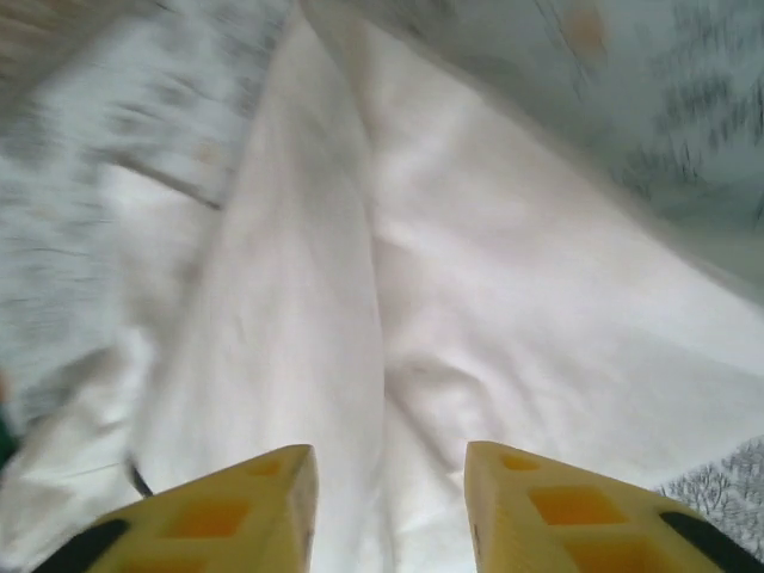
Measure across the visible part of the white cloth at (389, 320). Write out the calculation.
Actual size: about 22.2 cm
Edge pixels: (219, 231), (678, 473)
Apparent size = sqrt((678 - 219)^2 + (473 - 231)^2) = 519 px
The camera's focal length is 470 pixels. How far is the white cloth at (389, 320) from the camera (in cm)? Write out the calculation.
Distance from the camera = focal length * actual size / apparent size = 470 * 22.2 / 519 = 20.1 cm
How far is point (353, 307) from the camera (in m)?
0.195
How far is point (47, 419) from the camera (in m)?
0.327
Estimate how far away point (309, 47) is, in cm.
19.6
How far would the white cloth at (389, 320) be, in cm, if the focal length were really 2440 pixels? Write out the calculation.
Distance from the camera = focal length * actual size / apparent size = 2440 * 22.2 / 519 = 104.4 cm
